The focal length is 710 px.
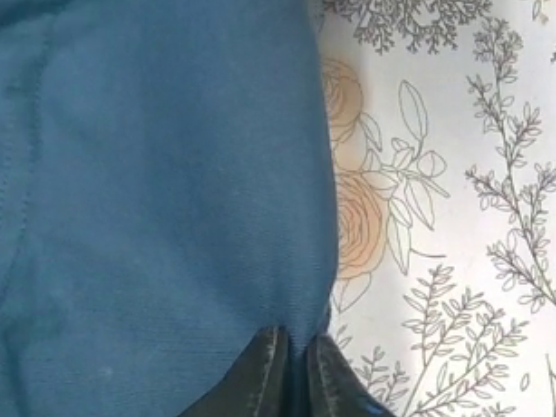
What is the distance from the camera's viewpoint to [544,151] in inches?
9.51

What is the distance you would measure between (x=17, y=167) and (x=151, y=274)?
0.191 feet

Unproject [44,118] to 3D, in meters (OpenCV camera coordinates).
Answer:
(-0.069, -0.026, 0.214)

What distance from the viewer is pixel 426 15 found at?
244 mm

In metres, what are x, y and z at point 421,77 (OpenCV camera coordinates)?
(0.048, -0.044, 0.240)

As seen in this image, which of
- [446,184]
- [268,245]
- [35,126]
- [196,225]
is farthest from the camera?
[446,184]

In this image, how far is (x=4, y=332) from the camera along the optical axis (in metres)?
0.199

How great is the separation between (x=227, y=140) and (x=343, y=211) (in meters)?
0.070

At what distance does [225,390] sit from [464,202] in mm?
148

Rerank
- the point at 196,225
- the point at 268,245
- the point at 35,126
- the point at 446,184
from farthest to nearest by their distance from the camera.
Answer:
1. the point at 446,184
2. the point at 35,126
3. the point at 196,225
4. the point at 268,245

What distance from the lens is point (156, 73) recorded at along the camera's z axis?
0.199m

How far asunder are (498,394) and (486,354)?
0.044 feet

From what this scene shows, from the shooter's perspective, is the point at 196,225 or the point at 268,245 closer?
the point at 268,245

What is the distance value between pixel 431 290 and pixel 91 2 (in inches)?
5.42

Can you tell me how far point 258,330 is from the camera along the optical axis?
0.493 ft

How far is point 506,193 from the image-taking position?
0.237m

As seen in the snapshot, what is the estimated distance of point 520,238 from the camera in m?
0.235

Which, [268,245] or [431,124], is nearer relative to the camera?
[268,245]

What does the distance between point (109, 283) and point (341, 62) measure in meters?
0.105

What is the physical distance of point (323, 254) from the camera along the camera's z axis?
0.484ft

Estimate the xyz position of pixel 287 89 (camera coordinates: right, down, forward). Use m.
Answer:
(0.002, -0.027, 0.167)

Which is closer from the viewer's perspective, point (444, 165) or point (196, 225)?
point (196, 225)

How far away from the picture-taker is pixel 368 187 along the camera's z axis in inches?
9.09
